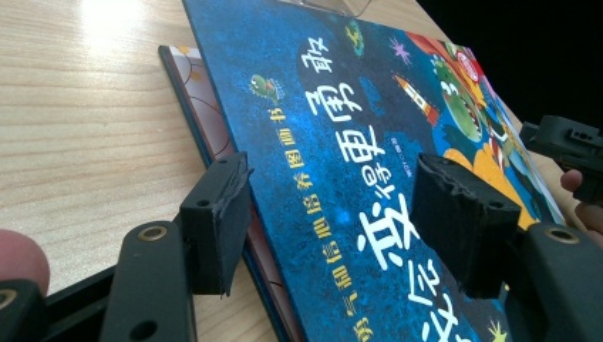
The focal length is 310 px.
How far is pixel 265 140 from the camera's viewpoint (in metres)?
0.114

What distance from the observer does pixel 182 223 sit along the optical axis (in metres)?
0.069

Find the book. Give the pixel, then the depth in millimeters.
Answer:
(342, 158), 139 millimeters

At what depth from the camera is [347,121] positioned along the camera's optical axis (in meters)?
0.160

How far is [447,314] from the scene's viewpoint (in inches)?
5.07

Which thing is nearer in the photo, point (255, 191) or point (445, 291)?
point (255, 191)

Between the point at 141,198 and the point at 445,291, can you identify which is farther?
the point at 445,291

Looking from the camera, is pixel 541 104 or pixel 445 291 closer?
pixel 445 291

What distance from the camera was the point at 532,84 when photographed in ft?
3.381

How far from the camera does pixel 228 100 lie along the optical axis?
0.371 ft

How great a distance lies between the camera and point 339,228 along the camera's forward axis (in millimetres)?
113

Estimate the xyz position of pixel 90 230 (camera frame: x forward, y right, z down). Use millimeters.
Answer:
(98, -68, 19)

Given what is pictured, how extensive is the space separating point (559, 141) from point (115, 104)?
327mm

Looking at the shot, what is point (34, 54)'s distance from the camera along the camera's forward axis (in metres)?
0.120

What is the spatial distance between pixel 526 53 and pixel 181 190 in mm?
1262

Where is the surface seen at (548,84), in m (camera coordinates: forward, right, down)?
(1.007, 0.811, -0.284)
